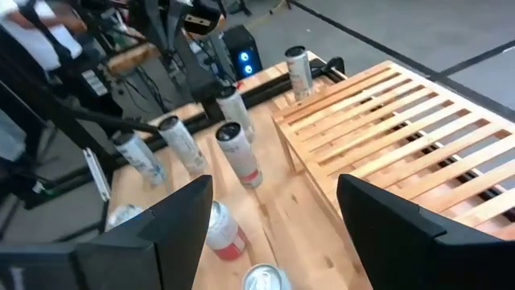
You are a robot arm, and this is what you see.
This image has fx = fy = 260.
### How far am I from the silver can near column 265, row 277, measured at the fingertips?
It measures 23.7cm.

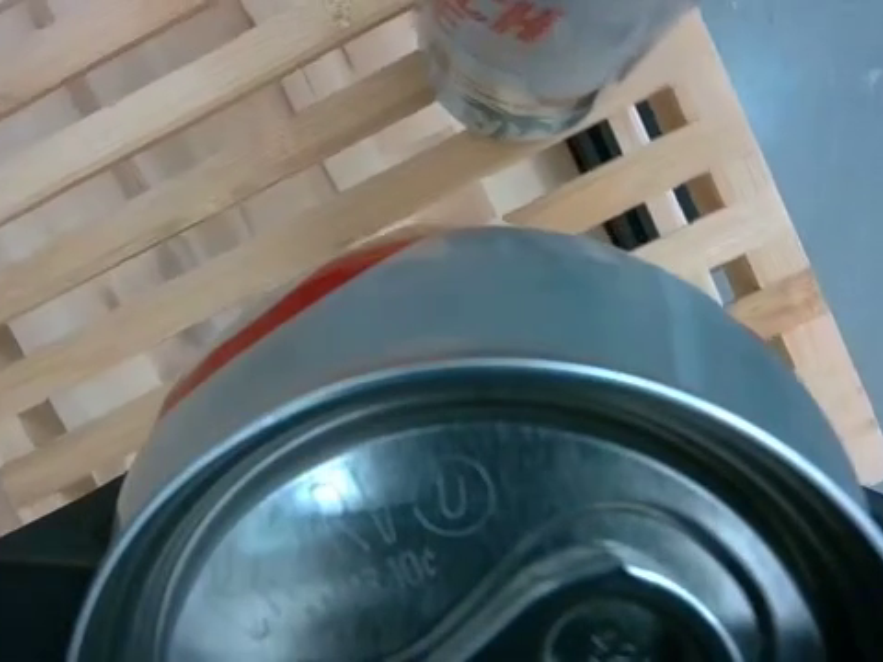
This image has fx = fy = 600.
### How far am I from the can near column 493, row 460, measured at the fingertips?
It measures 6.0cm.

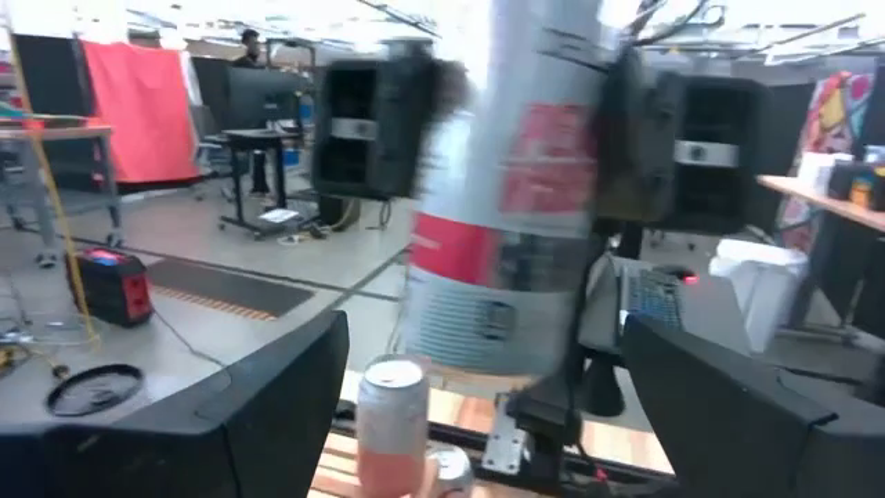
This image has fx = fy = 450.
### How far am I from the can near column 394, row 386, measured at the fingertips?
It measures 28.8cm.

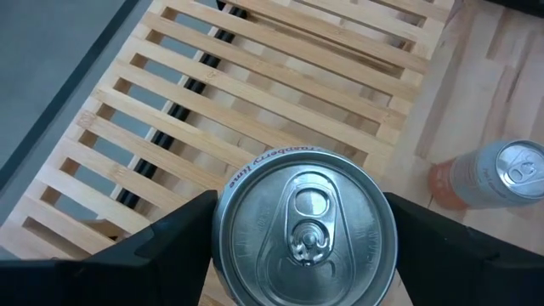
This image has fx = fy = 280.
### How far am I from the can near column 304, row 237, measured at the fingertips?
It measures 2.7cm.

